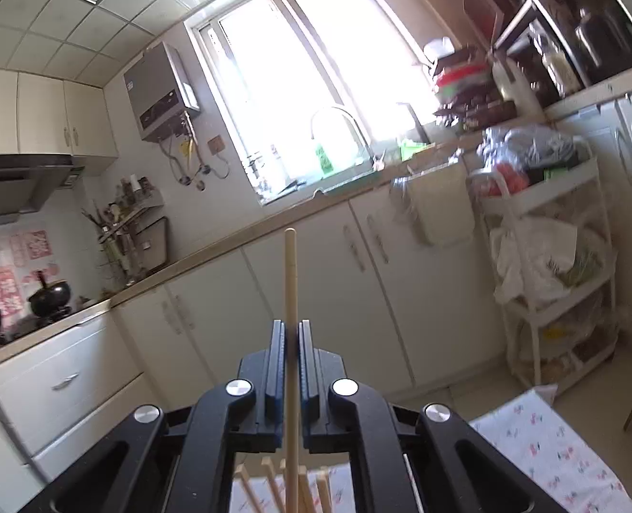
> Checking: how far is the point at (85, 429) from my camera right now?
approximately 71 cm
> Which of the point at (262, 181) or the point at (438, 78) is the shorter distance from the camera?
the point at (438, 78)
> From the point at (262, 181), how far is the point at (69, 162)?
approximately 109 cm
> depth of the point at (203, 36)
approximately 142 cm
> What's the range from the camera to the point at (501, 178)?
approximately 54 cm
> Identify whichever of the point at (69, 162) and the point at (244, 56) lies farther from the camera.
the point at (244, 56)
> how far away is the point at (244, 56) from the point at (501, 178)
approximately 157 cm
